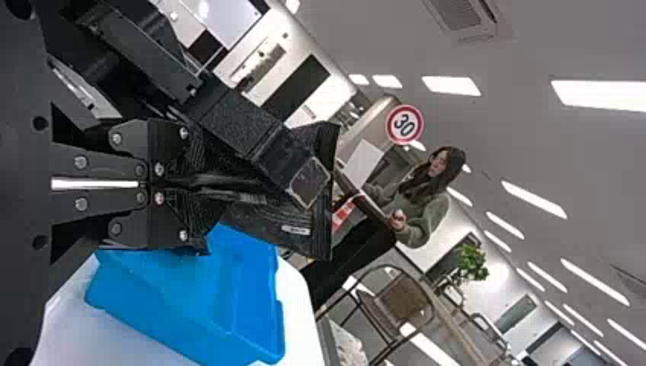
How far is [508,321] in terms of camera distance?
6143 mm

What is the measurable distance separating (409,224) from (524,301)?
5714 mm

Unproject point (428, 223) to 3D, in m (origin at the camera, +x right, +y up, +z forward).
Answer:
(0.586, -0.241, 1.911)

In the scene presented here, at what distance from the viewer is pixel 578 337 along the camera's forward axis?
591.1 centimetres

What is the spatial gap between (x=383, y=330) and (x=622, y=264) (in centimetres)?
368.3

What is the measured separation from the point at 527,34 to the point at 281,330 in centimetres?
294.3

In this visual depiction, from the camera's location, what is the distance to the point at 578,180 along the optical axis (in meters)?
3.483

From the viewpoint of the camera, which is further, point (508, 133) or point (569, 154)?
point (508, 133)

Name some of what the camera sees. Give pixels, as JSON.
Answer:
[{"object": "package", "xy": [294, 221]}]

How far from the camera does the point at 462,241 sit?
260.95 inches

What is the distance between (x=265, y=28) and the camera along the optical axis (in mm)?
6174

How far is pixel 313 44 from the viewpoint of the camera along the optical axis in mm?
6425

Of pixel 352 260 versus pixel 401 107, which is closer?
pixel 352 260

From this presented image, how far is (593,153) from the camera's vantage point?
298.4cm

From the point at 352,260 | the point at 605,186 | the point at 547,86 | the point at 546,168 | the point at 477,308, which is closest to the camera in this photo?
the point at 352,260

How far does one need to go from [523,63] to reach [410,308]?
2.243 metres

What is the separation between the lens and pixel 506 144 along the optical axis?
403.5 centimetres

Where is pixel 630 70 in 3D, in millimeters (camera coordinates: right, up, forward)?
(1948, 714, 2118)
